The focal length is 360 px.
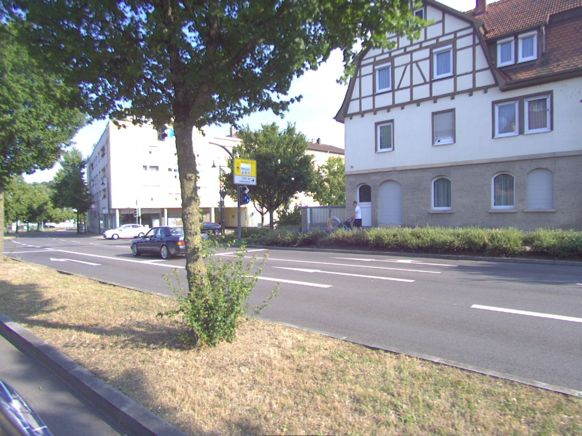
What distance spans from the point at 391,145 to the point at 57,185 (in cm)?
6579

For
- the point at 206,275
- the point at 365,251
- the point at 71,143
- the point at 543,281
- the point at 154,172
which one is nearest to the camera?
the point at 543,281

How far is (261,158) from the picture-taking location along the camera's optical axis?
1007 inches

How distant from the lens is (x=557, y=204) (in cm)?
1399

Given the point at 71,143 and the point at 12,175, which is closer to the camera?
the point at 12,175

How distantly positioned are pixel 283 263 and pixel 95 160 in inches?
2229

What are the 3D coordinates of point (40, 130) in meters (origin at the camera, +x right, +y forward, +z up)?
(-7.43, 10.90, 2.52)

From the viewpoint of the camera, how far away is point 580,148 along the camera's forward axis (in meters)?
13.5

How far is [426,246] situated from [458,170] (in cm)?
465

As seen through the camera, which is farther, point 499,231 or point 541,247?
point 499,231

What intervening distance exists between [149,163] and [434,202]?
36.4m

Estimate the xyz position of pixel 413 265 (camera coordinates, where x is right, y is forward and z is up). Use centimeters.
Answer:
(399, 1175, -150)

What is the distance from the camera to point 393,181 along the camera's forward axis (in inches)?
727

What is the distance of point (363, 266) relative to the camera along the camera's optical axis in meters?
11.9

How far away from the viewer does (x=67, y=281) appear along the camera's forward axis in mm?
8978

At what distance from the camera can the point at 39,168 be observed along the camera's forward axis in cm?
1152

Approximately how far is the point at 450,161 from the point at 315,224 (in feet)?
28.7

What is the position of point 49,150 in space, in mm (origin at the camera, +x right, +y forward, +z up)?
(-7307, 11124, 1974)

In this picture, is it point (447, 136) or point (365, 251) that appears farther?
point (447, 136)

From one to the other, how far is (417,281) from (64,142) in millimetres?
11073

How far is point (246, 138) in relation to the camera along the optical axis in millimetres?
4333

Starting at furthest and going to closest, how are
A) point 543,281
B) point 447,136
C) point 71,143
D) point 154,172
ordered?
point 154,172
point 447,136
point 71,143
point 543,281

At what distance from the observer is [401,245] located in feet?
49.0
